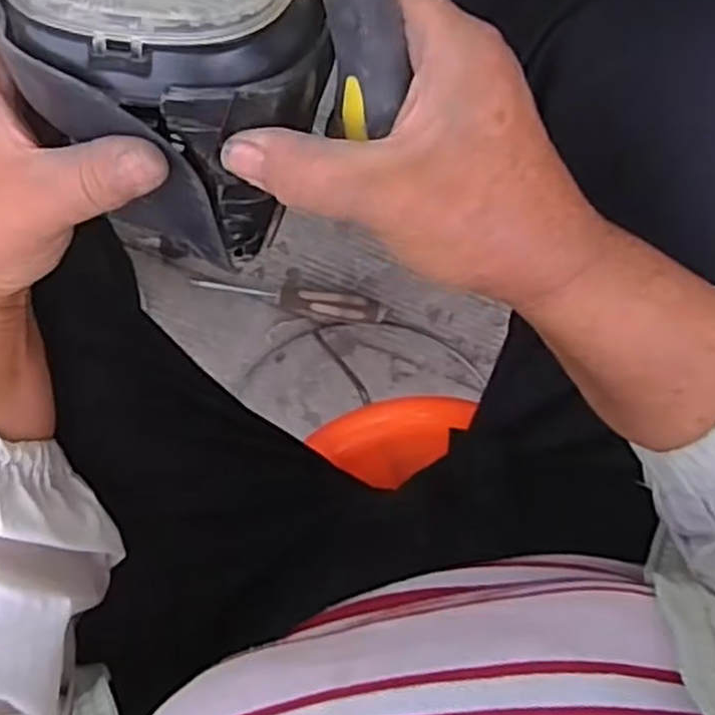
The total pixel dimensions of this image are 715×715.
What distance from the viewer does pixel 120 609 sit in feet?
1.29

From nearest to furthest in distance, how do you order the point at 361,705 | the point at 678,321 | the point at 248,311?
1. the point at 361,705
2. the point at 678,321
3. the point at 248,311

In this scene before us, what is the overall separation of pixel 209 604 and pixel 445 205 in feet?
0.84

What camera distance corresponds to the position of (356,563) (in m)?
0.40

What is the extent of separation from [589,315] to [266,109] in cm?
12.8

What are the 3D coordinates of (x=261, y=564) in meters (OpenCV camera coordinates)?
(-0.053, 0.109, 0.416)

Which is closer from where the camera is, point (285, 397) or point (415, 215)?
point (415, 215)

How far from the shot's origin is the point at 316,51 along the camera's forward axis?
0.818ft

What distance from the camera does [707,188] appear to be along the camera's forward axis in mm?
410

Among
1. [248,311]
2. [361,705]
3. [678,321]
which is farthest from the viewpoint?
[248,311]

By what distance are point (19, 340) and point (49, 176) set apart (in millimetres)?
85

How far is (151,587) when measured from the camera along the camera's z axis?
40.3 cm

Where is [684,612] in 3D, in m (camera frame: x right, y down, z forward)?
(0.100, 0.078, 0.257)

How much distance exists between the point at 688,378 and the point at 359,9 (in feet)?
0.54

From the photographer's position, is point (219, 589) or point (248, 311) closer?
point (219, 589)

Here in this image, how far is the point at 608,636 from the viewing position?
0.24m

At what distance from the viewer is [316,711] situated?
247mm

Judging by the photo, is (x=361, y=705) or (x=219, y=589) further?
(x=219, y=589)

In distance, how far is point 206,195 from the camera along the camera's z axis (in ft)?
0.85

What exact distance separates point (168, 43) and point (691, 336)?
0.641 feet

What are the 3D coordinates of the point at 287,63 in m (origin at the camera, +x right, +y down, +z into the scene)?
(-0.023, -0.096, 0.244)

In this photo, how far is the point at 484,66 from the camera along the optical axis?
9.66 inches

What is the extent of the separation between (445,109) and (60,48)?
0.12 m
